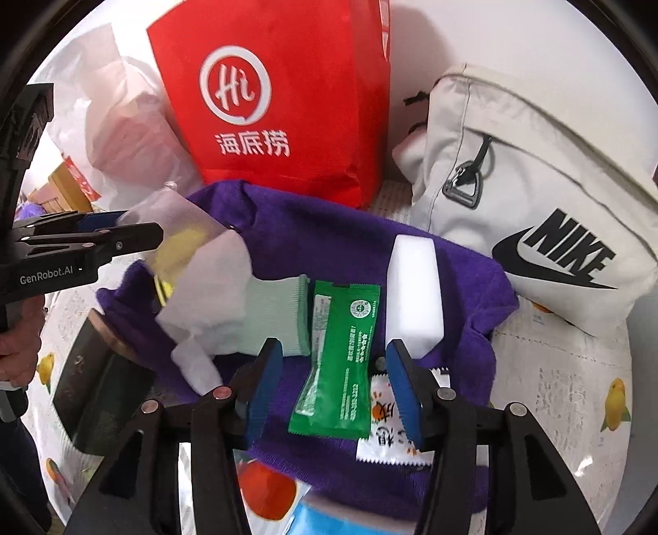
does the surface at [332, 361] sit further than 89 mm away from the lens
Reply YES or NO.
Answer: YES
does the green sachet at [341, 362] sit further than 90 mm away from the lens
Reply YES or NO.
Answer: YES
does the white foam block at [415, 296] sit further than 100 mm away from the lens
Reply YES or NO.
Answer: YES
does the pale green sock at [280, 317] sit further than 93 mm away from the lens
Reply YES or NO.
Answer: YES
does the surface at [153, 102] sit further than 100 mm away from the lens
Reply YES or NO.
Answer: YES
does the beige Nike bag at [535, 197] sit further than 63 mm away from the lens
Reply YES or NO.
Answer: YES
